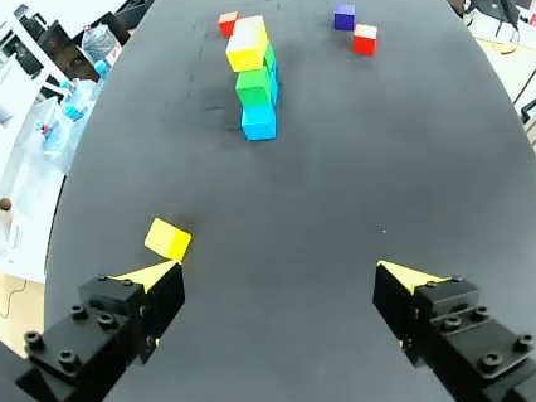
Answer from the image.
Q: If a zoomed-in crop is centered on the purple cube at (345,11) and I want it on the red cube at (228,20) instead, which way do I slide the crop, right or left?
1: left
2: right
A: 1
Q: Suppose both were swapped for identical balls at the same spots. Which ball would appear tinier, the red cube at (228,20) or the green cube at (253,86)?
1: the red cube
2: the green cube
A: 1
Q: Would a line sliding down from the top of the photo reach the yellow cube at (169,241) before the red cube at (228,20)?
1: no
2: yes
A: 1
Q: If the camera's view of one object were obstructed by the other after lining them up, which would be doing the obstructing, the green cube at (253,86) or the red cube at (228,20)?
1: the green cube
2: the red cube
A: 1
Q: Would a block dropped immediately to the image-right of the yellow cube at (169,241) crowd the space between the yellow cube at (169,241) and the green cube at (253,86)?
1: yes
2: no
A: 1
Q: Seen from in front of a backlit sign showing this photo, does the purple cube at (345,11) appear to the right or left of the green cube at (253,86)?
1: right
2: left
A: 1
